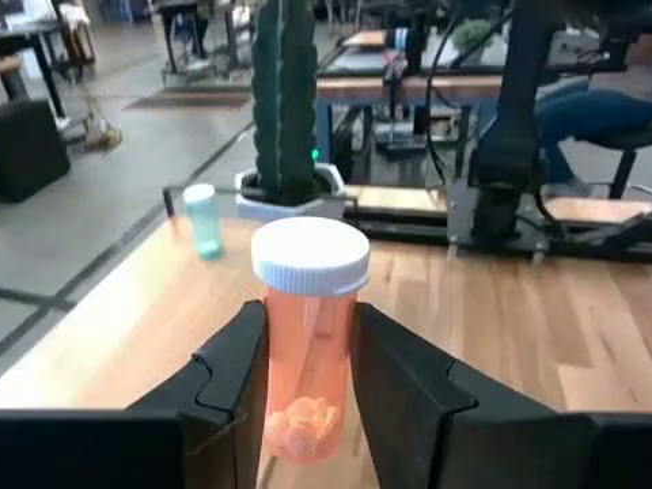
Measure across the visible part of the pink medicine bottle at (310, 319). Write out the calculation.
Physical span ≈ 6.2 cm
Edges: (310, 218), (310, 462)
Span in pixels = 462 − 218 = 244 px
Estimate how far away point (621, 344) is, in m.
0.450
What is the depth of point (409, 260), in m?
0.611
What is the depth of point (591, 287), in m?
0.528
